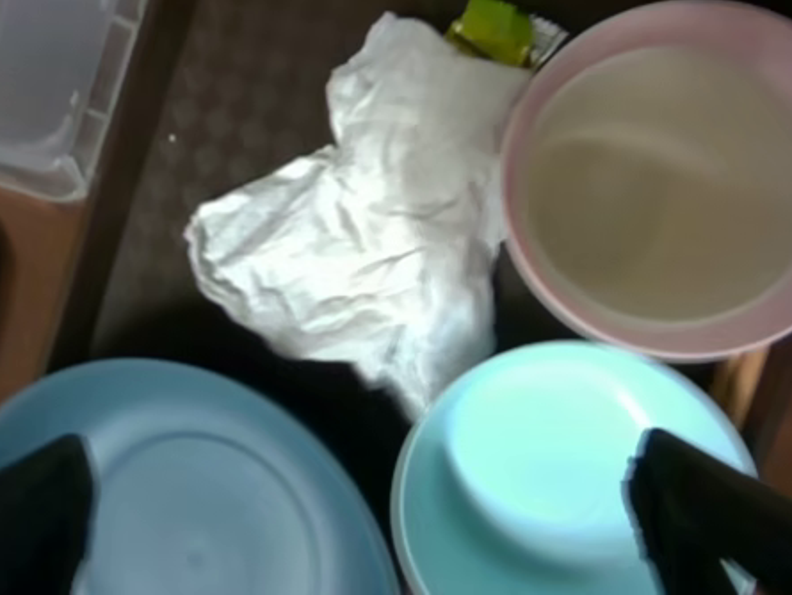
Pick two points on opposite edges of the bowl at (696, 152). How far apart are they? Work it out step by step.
True size ≈ 12.0 cm
Edges: (686, 0), (704, 359)
Size in the image = √((704 - 686)² + (359 - 0)²) = 359 px
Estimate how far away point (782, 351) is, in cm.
23.2
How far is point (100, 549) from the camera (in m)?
0.278
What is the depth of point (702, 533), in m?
0.078
